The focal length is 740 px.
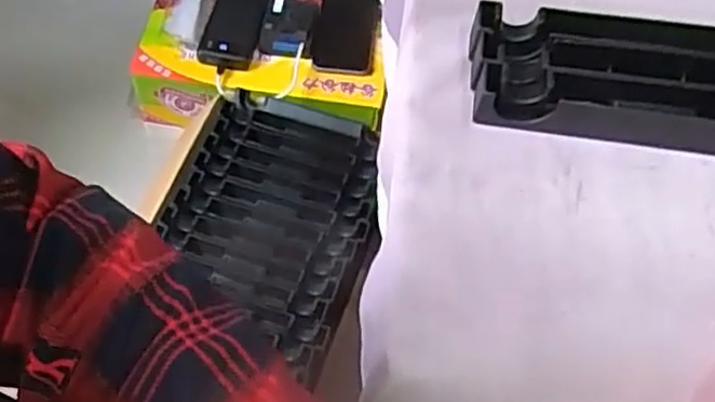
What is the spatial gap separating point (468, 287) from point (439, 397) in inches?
2.61

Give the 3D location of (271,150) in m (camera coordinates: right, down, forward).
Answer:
(-0.098, -0.056, 0.823)

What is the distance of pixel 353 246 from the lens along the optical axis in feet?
2.52

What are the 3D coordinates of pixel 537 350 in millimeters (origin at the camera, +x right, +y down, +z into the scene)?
(88, 75, 390)

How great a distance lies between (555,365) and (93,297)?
9.10 inches

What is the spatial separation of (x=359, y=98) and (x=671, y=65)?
58.8 cm

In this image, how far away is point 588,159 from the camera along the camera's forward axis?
1.488 feet

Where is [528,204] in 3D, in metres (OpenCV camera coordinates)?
(0.094, 0.002, 0.436)

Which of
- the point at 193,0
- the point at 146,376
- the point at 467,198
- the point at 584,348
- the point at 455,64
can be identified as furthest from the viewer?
the point at 193,0

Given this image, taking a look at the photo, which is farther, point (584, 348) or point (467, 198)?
point (467, 198)

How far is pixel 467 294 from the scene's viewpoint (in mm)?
406

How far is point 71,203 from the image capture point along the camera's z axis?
0.29 metres

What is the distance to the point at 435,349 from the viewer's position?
38.3 centimetres

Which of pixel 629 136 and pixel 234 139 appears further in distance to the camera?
pixel 234 139

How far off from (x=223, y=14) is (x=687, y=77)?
2.365 ft

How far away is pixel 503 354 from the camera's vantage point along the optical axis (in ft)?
1.27

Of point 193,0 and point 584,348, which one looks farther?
point 193,0

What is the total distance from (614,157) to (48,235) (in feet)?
1.06

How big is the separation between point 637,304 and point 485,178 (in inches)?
4.01

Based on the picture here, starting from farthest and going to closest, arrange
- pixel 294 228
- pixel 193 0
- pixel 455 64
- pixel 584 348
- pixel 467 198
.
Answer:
pixel 193 0
pixel 294 228
pixel 455 64
pixel 467 198
pixel 584 348

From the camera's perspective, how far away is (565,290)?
0.41 meters

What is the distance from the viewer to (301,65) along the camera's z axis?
102.9cm

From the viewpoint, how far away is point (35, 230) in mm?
280
